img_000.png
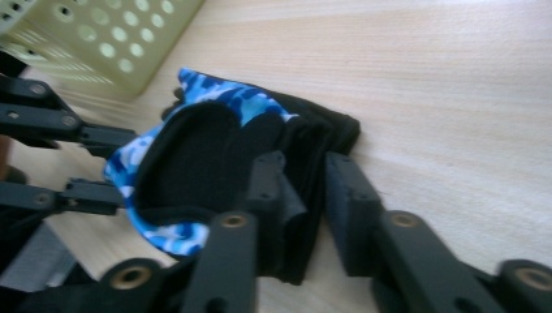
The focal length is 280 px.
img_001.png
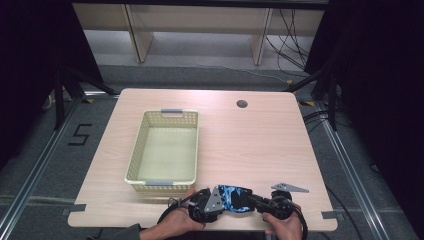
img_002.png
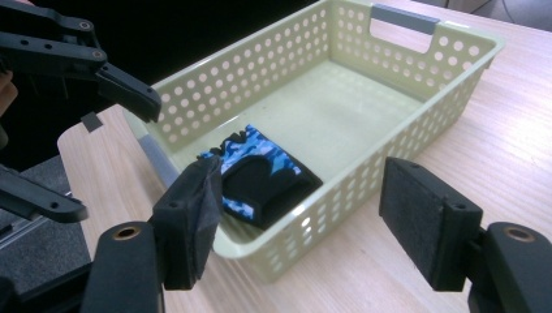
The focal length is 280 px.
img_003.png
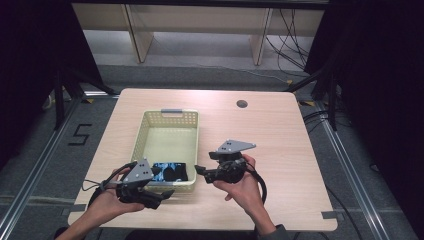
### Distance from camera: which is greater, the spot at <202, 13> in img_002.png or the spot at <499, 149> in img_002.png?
The spot at <202, 13> in img_002.png.

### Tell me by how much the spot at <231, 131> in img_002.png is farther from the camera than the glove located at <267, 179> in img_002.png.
90 millimetres.

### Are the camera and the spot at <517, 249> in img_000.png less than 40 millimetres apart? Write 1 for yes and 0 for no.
0

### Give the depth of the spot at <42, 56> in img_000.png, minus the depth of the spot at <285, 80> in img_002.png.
-164 millimetres.

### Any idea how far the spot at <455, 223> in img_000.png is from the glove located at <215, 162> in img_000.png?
83 millimetres.

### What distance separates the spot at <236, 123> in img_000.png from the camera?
112 millimetres.

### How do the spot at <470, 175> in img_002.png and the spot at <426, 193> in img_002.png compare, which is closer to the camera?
The spot at <426, 193> in img_002.png.

